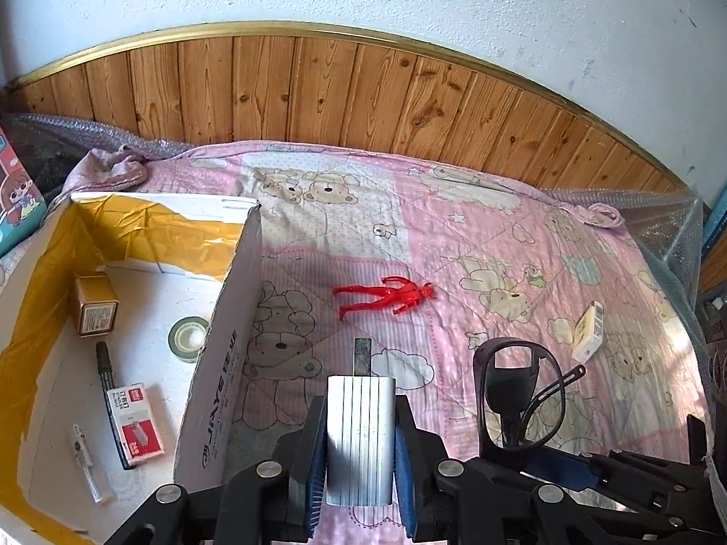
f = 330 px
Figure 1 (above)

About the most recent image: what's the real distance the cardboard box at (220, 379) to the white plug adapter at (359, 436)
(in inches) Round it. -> About 6 in
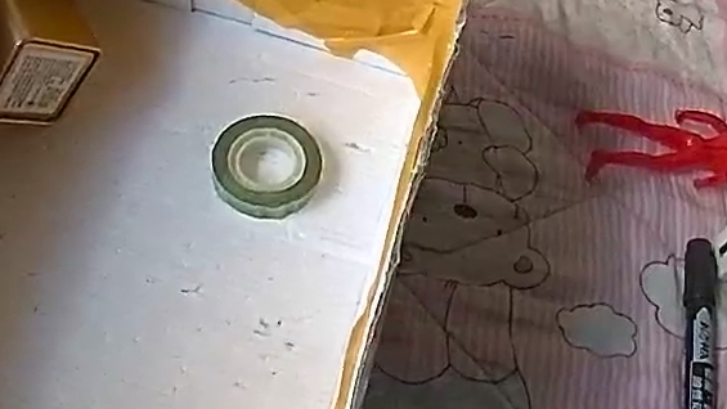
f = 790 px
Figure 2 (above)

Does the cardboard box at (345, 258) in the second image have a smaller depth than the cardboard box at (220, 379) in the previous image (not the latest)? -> No
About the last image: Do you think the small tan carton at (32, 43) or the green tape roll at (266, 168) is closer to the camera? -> The small tan carton
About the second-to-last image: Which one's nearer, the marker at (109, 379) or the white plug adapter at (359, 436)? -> The white plug adapter
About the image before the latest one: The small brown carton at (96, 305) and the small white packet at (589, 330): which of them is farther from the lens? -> The small white packet
